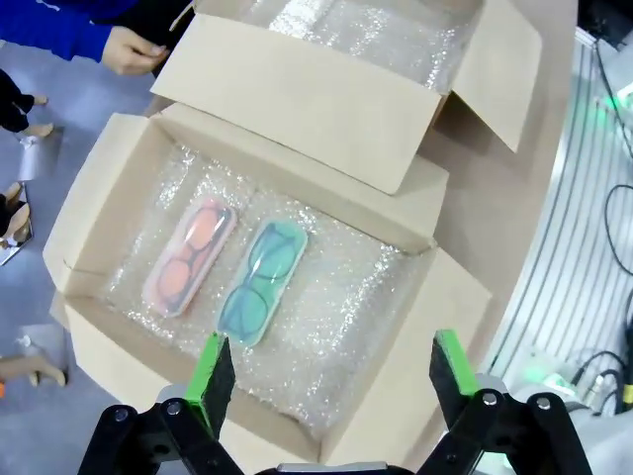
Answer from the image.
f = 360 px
Operator: How far apart, point to point, are the pink case at [190, 253] and the mint case at [262, 280]?
Robot: 11.6 centimetres.
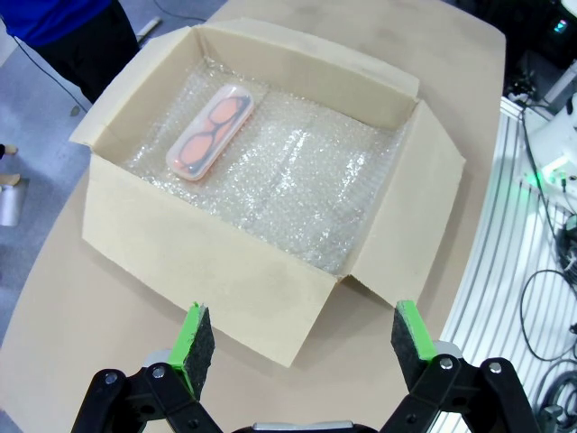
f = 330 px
Operator: How far apart, point to point, are the plain tan box at [197, 271] and the pale pink case at [208, 132]?
Robot: 20.1 centimetres.
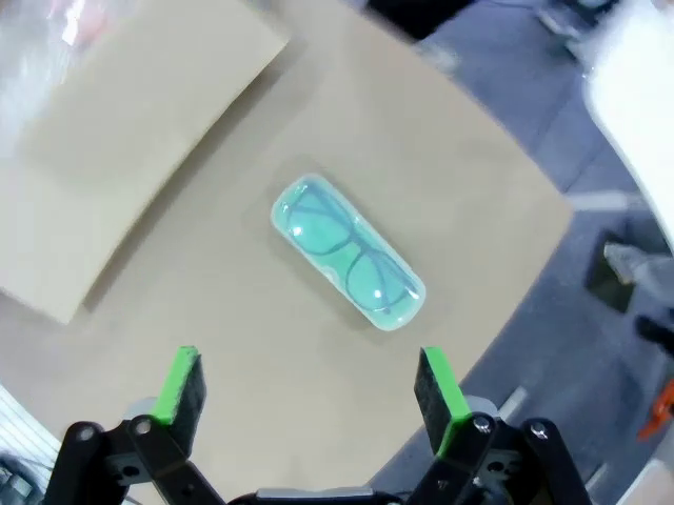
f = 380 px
Operator: How far apart, point to point, are the point at [177, 209] and the mint green case at [350, 256]?
Robot: 16.5 centimetres.
